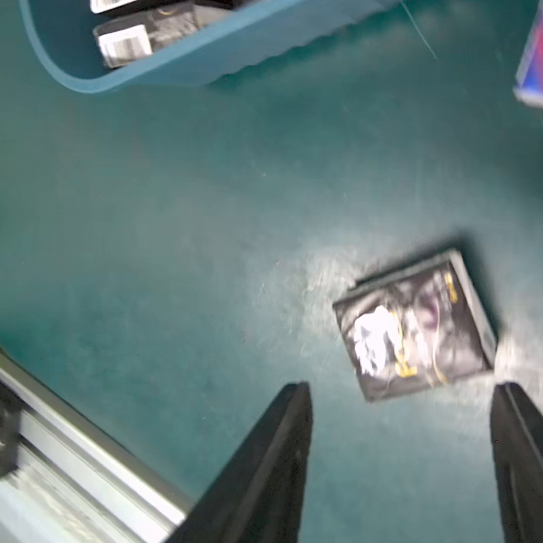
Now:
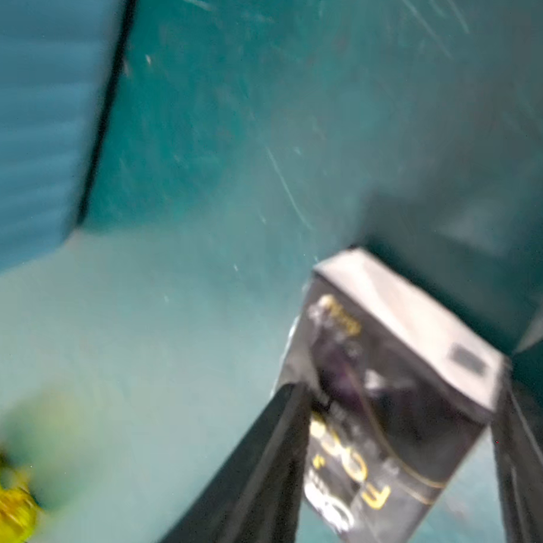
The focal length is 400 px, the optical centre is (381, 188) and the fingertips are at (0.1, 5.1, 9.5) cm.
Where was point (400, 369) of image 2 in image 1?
[466, 329]
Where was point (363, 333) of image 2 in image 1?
[457, 303]
